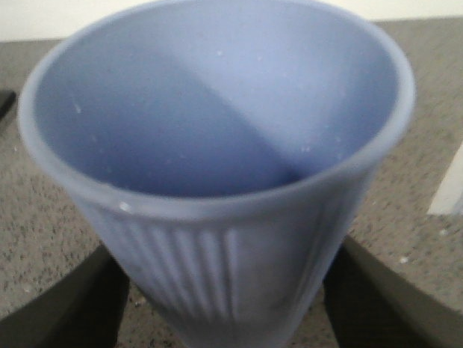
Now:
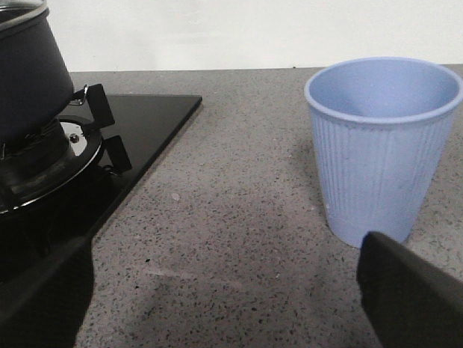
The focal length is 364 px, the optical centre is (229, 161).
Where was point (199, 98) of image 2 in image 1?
[11, 94]
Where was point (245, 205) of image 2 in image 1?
hidden
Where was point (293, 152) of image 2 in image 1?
hidden
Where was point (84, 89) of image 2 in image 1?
out of view
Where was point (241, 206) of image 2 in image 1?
hidden
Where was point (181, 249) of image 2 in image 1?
out of view
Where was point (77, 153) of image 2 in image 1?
out of view
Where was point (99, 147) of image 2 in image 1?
out of view
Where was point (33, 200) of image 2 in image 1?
out of view
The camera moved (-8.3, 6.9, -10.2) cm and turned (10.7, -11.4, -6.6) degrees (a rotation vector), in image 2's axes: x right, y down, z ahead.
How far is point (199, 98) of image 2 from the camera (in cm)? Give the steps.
Match in image 1: (11, 94)
Lens distortion: small
With the camera's turn undone = (11, 94) rotated by (-10.7, 11.4, 6.6) degrees = (107, 148)
Shift in x = 107 - 199 = -92 px
Pixels from centre = 107 - 229 = -122 px
Depth = (focal length × move right - pixels from centre × move ahead) / shift = (364 × (-8.3) - (-122) × (-10.2)) / (-92) = (-3021.2 - 1244.4) / (-92) = -4265.6 / (-92) = 46.4 cm
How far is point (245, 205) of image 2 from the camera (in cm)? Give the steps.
Match in image 1: hidden, so can't triangulate
Depth ≈ 29.8 cm
